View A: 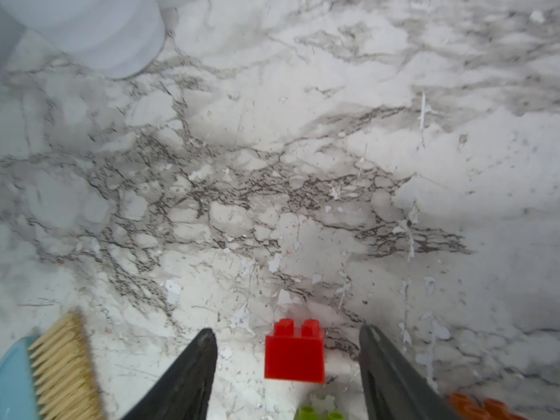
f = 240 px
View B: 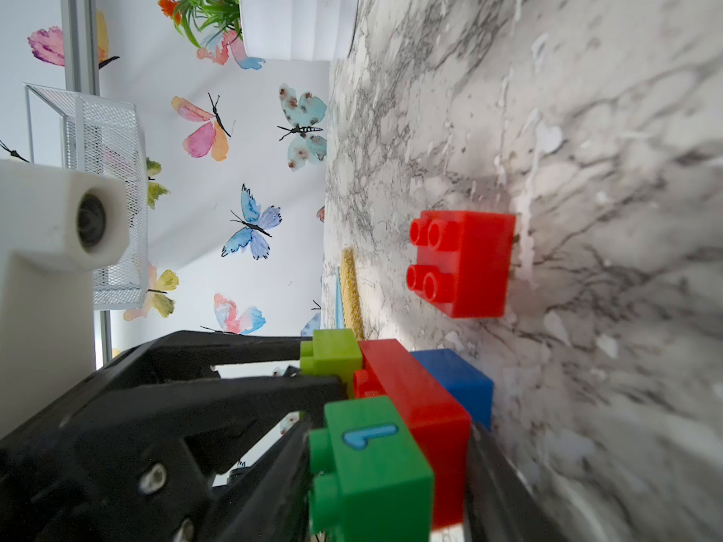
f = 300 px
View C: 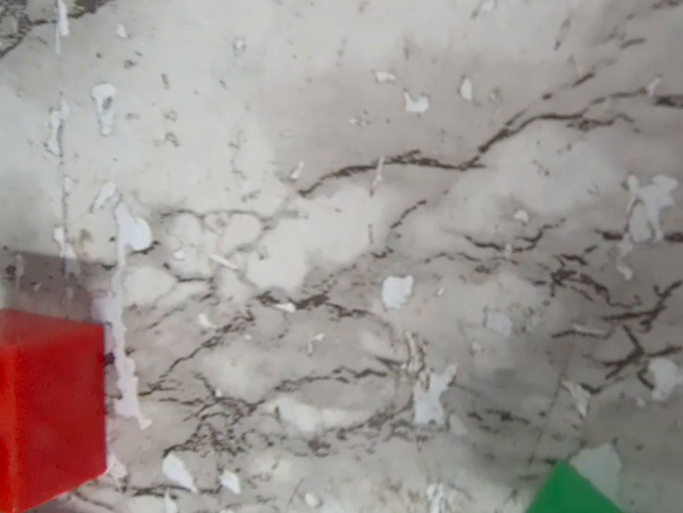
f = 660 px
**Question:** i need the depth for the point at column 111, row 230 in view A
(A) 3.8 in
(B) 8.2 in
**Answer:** B

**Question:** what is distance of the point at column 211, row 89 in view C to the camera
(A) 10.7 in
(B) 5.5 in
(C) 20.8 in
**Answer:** B

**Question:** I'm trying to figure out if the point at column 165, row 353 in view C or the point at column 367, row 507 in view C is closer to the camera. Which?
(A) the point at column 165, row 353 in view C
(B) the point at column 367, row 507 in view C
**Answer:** B

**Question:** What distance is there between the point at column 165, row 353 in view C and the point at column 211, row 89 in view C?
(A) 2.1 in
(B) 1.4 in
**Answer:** A

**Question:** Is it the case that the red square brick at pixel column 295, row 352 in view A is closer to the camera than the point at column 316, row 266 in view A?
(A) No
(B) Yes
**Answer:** B

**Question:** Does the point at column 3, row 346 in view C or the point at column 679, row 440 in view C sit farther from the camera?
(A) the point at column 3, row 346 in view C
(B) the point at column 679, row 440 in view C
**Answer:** A

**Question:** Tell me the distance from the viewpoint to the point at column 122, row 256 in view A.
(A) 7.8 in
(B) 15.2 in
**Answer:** A

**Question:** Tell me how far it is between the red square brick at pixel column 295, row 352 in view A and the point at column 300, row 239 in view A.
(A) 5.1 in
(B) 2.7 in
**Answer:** B

